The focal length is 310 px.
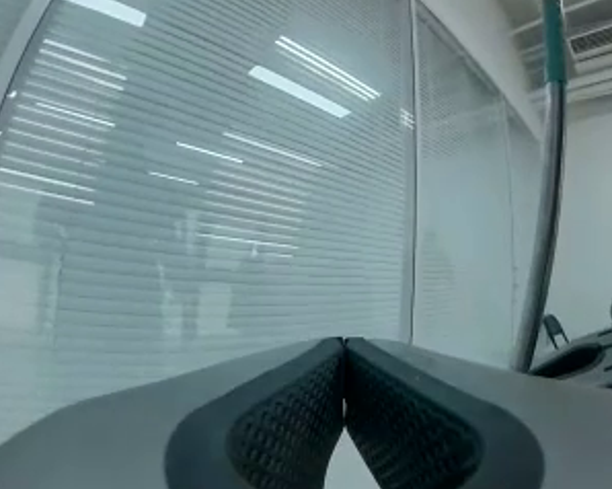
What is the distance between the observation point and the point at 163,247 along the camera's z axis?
1.760 feet

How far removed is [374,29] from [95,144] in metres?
0.904

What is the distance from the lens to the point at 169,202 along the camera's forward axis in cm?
53.9

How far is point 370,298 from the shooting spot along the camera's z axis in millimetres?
842

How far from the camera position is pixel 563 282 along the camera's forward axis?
208.2 cm

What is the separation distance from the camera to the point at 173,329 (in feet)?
1.805

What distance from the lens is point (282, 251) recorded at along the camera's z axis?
681 millimetres

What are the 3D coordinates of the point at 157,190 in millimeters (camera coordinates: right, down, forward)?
(-266, -90, 525)

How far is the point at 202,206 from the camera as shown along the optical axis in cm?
57.6

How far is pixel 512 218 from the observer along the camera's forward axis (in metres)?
1.573

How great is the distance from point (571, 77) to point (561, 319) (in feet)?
6.777

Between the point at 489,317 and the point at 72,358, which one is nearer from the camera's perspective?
the point at 72,358

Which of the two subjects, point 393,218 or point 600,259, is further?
point 600,259

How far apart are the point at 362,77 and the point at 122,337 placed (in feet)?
2.880

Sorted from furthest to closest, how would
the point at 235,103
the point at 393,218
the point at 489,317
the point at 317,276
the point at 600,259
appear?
the point at 600,259 > the point at 489,317 > the point at 393,218 > the point at 317,276 > the point at 235,103

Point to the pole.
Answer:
[551, 179]

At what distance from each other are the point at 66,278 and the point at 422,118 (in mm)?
1112

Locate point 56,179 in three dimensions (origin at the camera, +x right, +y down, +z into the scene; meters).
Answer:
(-0.401, -0.088, 0.425)
